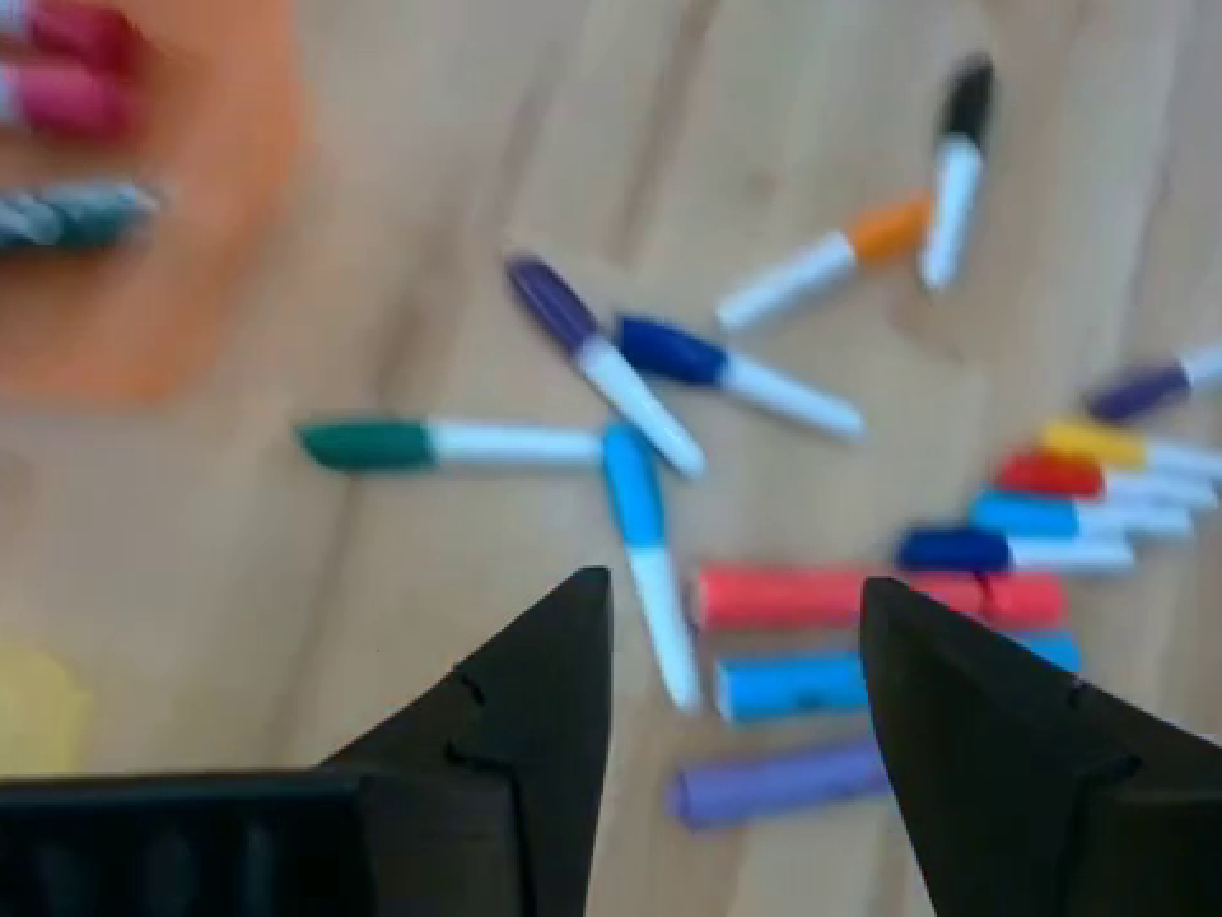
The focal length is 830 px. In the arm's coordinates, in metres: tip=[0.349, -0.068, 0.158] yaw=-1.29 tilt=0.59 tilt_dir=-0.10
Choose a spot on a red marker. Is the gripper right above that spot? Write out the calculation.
Red marker: at (57, 100)
Going straight down, the gripper lands at: (589, 621)
Gap right in the picture ≈ -0.155 m
Gap up in the picture ≈ 0.142 m
Picture right, in the arm's axes = (cos(yaw), sin(yaw)) = (cos(-1.29), sin(-1.29)) = (0.277, -0.961)
Picture up, in the arm's axes = (-sin(yaw), cos(yaw)) = (0.961, 0.277)
Move = gap right × picture right + gap up × picture up = -0.155 × (0.277, -0.961) + 0.142 × (0.961, 0.277) = (0.094, 0.188) m
Target = tip + move = (0.349, -0.068) + (0.094, 0.188) = (0.443, 0.120) m
Length of the move = √(0.094² + 0.188²) = 0.210 m
Lined up (within 0.02 m)? 0.210 ≥ 0.02, so no
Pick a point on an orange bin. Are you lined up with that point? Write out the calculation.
Orange bin: at (100, 322)
Going straight down, the gripper lands at: (589, 621)
Gap right in the picture ≈ -0.143 m
Gap up in the picture ≈ 0.084 m
Picture right, in the arm's axes = (cos(yaw), sin(yaw)) = (cos(-1.29), sin(-1.29)) = (0.277, -0.961)
Picture up, in the arm's axes = (-sin(yaw), cos(yaw)) = (0.961, 0.277)
Move = gap right × picture right + gap up × picture up = -0.143 × (0.277, -0.961) + 0.084 × (0.961, 0.277) = (0.041, 0.161) m
Target = tip + move = (0.349, -0.068) + (0.041, 0.161) = (0.390, 0.093) m
Length of the move = √(0.041² + 0.161²) = 0.166 m
Lined up (within 0.02 m)? 0.166 ≥ 0.02, so no
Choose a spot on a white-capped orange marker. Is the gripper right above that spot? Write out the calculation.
White-capped orange marker: at (882, 238)
Going straight down, the gripper lands at: (589, 621)
Gap right in the picture ≈ 0.094 m
Gap up in the picture ≈ 0.126 m
Picture right, in the arm's axes = (cos(yaw), sin(yaw)) = (cos(-1.29), sin(-1.29)) = (0.277, -0.961)
Picture up, in the arm's axes = (-sin(yaw), cos(yaw)) = (0.961, 0.277)
Move = gap right × picture right + gap up × picture up = 0.094 × (0.277, -0.961) + 0.126 × (0.961, 0.277) = (0.147, -0.055) m
Target = tip + move = (0.349, -0.068) + (0.147, -0.055) = (0.496, -0.123) m
Length of the move = √(0.147² + (-0.055)²) = 0.157 m
Lined up (within 0.02 m)? 0.157 ≥ 0.02, so no
